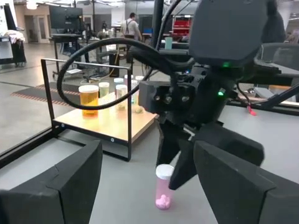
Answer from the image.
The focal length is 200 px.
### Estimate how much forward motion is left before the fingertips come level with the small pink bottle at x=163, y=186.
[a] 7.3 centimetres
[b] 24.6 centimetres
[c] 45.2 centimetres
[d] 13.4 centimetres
d

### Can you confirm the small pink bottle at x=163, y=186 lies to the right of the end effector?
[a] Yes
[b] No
a

